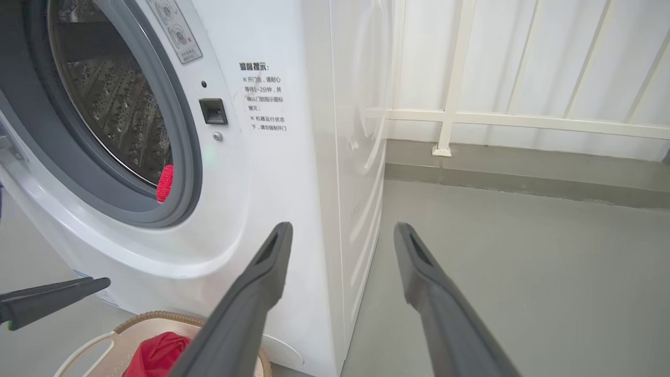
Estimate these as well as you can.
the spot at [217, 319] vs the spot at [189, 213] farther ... spot at [189, 213]
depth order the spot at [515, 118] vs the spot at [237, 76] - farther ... spot at [515, 118]
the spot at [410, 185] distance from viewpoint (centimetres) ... 104.6
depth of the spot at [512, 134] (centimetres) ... 109.6
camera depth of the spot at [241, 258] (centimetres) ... 30.3
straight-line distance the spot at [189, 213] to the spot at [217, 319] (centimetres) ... 29.9
